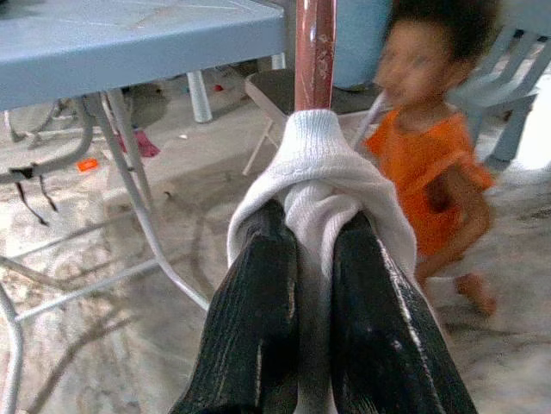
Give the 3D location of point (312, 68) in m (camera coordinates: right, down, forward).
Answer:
(0.010, -0.035, 0.090)

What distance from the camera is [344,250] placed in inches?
2.71

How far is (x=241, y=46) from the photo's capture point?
40.3 cm

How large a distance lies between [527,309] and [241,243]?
3.556 ft

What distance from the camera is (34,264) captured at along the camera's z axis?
3.466 ft

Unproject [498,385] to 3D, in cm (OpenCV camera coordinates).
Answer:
(50.8, 41.4, 79.8)

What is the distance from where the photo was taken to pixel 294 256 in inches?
2.66

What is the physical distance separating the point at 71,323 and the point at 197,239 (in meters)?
0.402

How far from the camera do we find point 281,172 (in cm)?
8.2

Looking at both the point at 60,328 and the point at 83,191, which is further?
the point at 83,191

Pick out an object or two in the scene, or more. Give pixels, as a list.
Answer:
- pink plastic hanger (313, 52)

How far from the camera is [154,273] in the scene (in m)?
1.020

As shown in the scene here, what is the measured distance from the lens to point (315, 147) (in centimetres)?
8.3

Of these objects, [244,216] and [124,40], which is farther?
[124,40]

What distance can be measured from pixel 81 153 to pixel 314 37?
82.1 centimetres

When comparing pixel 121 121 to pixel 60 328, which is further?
pixel 60 328

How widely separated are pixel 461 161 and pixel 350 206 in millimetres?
611

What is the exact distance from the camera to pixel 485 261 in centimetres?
100.6
